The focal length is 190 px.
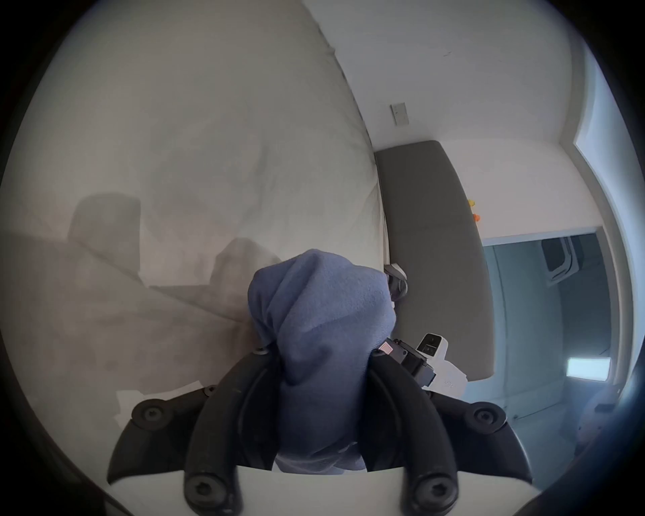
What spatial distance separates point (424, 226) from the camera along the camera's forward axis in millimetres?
887

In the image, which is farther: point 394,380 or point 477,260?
point 477,260

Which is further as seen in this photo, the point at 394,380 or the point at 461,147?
the point at 461,147

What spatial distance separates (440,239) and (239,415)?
0.996 m

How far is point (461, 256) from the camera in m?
0.747

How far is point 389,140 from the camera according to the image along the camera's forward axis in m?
1.173

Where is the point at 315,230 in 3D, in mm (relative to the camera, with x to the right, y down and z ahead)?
(-10, -39, 261)

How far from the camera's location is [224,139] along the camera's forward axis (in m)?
0.126

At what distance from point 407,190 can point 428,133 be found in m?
0.566

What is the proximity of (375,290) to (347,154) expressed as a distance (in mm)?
486

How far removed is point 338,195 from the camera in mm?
362

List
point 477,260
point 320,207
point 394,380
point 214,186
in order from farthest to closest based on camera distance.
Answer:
point 477,260 → point 320,207 → point 214,186 → point 394,380

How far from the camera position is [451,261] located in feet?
2.501

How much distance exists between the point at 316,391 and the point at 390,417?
35mm

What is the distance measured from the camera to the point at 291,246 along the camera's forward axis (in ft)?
0.681

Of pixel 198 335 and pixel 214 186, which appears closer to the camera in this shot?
pixel 198 335

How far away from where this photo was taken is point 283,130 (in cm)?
20.6

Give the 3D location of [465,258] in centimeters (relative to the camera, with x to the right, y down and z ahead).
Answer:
(66.4, -0.4, 73.5)

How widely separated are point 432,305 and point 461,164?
0.977m

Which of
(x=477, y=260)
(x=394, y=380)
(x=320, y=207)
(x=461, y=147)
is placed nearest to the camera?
(x=394, y=380)

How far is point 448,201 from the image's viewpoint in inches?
34.01

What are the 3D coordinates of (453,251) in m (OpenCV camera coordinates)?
(0.618, -0.036, 0.774)

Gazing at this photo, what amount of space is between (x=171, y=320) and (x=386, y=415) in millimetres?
116
